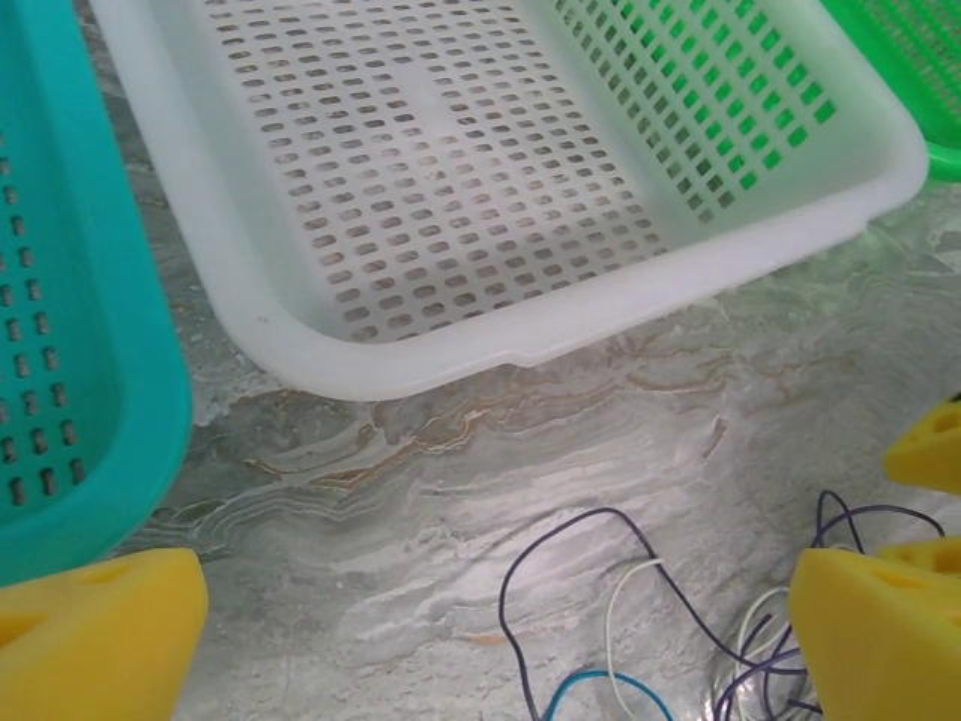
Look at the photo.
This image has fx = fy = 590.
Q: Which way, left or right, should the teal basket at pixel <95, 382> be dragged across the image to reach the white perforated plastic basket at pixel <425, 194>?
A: Right
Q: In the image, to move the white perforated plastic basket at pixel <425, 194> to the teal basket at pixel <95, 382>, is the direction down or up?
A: Down
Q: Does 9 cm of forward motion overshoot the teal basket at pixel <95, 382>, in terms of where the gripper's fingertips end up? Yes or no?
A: No
